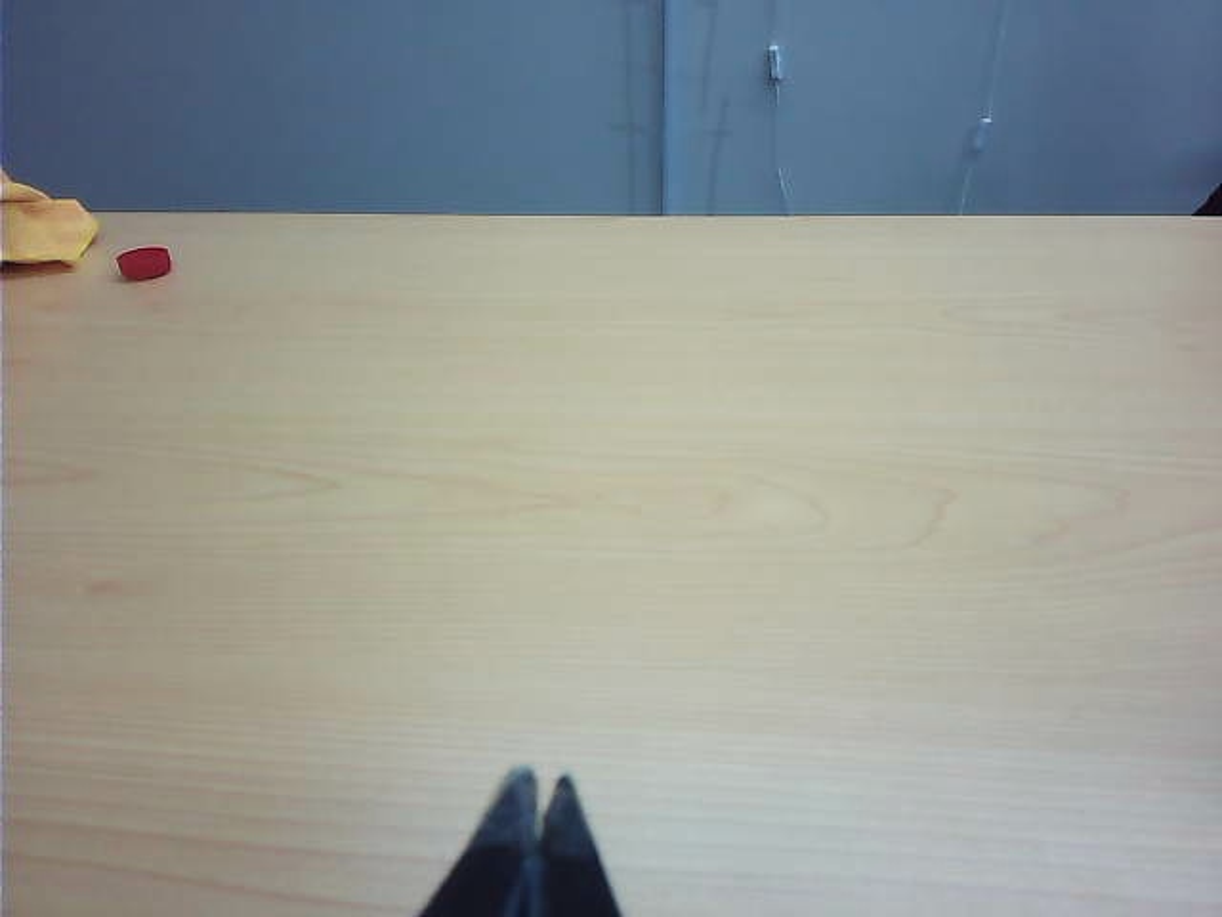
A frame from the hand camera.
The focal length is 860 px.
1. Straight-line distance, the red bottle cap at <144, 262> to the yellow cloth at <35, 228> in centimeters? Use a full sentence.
The segment joining the red bottle cap at <144, 262> and the yellow cloth at <35, 228> has a length of 10.8 centimetres.
